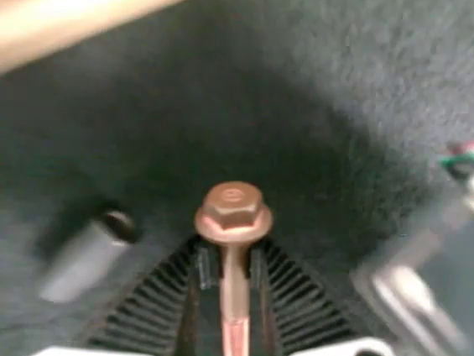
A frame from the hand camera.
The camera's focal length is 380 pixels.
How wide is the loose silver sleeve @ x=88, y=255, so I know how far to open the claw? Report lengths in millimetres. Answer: Around 19 mm.
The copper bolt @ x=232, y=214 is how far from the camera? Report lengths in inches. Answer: Around 4.3 in.
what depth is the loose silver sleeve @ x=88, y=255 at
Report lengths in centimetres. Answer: Around 14.1 cm.
